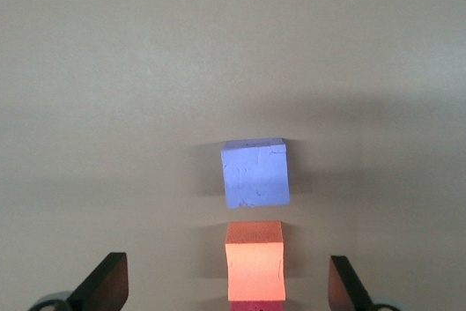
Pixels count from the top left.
The gripper is lined up with the purple-blue cube once it moves 1 cm right and 3 cm up.
The gap between the jaw tips and the orange block at <254, 242> is about 19 cm.
From where the picture was taken, the purple-blue cube is about 33 cm away.
